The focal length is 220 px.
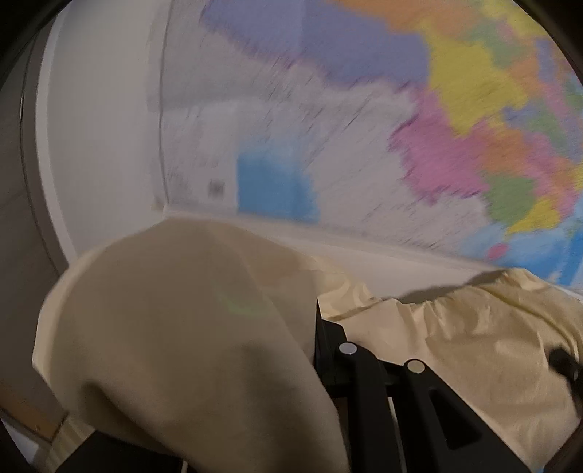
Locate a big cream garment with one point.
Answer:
[456,349]

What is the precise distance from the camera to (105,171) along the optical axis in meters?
0.333

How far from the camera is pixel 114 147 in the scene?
297 mm

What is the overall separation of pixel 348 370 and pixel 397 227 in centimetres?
20.9

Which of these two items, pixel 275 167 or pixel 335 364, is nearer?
pixel 335 364

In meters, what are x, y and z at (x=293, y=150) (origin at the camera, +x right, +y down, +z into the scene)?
(0.001, -0.108, 0.229)

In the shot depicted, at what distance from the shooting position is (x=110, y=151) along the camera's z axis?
30.4 centimetres

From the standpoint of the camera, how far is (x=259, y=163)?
247 millimetres

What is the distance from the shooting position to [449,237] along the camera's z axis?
0.220 meters

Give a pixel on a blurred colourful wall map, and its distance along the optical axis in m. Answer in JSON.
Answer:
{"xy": [383, 127], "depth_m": 0.188}

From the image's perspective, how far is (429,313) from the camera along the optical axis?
0.195m

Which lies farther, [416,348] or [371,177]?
[371,177]

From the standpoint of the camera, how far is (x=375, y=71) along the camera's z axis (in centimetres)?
15.8

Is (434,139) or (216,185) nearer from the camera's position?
(434,139)

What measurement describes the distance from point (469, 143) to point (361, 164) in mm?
128

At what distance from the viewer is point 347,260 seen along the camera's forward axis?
27.7 centimetres

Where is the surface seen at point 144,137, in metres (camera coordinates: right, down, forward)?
(-0.235, -0.178, 0.269)

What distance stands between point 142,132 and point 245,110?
0.194m

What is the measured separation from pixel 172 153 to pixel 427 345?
0.389 meters
